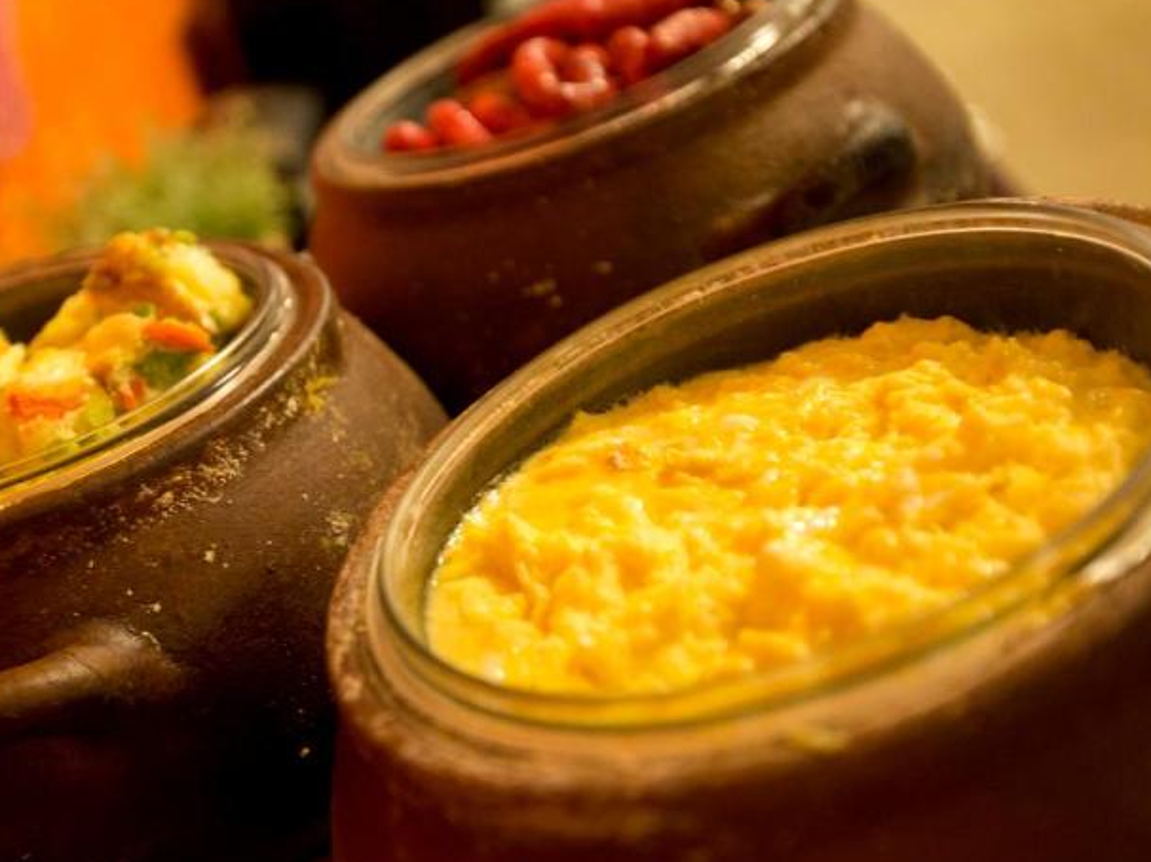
- true length of the clay pot near column 631, row 179: 24.9 cm
- the clay pot near column 631, row 179 z-depth: 81.4 cm
- the red sausage near column 530, row 25 or the pot handle near column 6, row 712 farther away: the red sausage
